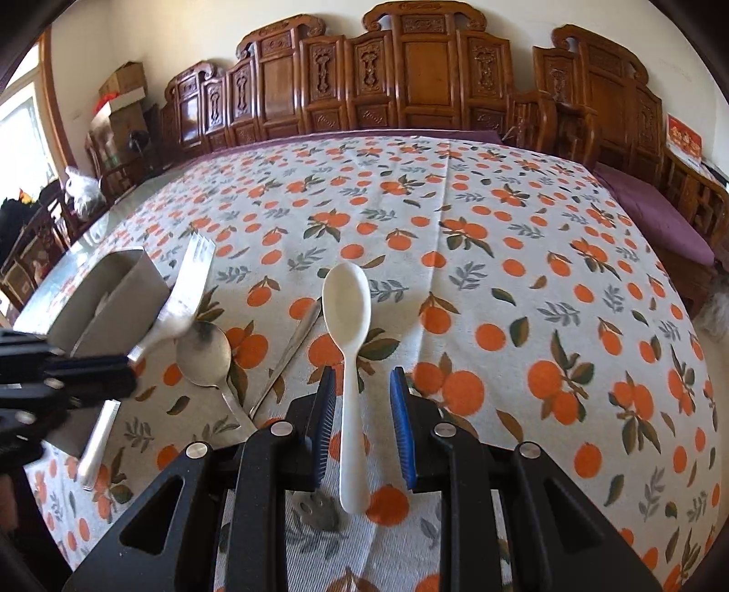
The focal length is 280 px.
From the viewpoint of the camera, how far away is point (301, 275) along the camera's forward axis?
22.8 centimetres

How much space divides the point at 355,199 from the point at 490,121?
982mm

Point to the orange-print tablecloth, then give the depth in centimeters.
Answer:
[500, 255], 21.9 centimeters

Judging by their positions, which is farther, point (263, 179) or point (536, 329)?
point (263, 179)

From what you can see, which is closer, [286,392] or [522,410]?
[522,410]

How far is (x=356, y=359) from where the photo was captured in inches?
6.61

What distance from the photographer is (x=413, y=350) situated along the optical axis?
0.168 m

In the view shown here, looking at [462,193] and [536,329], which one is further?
[462,193]

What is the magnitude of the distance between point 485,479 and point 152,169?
216.7 cm

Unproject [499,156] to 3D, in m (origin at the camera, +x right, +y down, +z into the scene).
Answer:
(0.239, -0.263, 0.397)

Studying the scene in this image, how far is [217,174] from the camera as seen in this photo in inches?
20.06

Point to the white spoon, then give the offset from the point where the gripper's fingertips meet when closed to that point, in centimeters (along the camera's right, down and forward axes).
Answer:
[349, 319], offset (-1.0, -2.9, 4.9)

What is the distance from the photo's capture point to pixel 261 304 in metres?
0.210

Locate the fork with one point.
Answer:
(182, 292)

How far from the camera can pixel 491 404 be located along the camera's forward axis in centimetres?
13.7

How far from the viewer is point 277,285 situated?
223mm

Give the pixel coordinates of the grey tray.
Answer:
(114, 278)

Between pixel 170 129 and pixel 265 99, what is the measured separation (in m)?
0.881

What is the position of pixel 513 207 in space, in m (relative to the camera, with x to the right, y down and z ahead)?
(0.171, -0.113, 0.273)

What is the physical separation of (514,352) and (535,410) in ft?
0.134

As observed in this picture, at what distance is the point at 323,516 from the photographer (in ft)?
0.353
